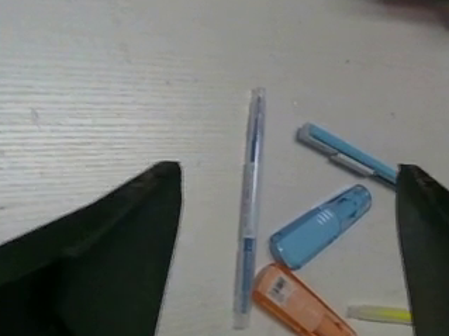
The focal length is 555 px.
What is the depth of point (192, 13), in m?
0.37
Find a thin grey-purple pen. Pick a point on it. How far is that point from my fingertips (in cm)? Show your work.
Where the fingertips would meet: at (286, 175), depth ~ 14.9 cm
Thin grey-purple pen: at (248, 207), depth ~ 35.3 cm
Forward = object depth - fingertip depth = 35.3 - 14.9 = 20.4 cm
Right of the fingertips ~ -3.1 cm
Down from the fingertips ~ 4.3 cm
Distance = sqrt(forward**2 + right**2 + down**2) = sqrt(20.4**2 + (-3.1)**2 + 4.3**2) = 21.1 cm
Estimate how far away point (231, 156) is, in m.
0.36
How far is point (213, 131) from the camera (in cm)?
35.7
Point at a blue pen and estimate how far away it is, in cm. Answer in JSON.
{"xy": [345, 153], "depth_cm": 39.1}
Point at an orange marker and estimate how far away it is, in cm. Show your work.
Position in the image: (307, 312)
Opposite edges: (294, 332), (318, 296)
Size in the image = sqrt((318 - 294)**2 + (332 - 296)**2) = 43 px
Real size ~ 2.7 cm
Distance from the camera = focal length * real size / size in the image = 555 * 2.7 / 43 = 34.8 cm
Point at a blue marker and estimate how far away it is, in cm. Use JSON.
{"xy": [320, 228], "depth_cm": 36.8}
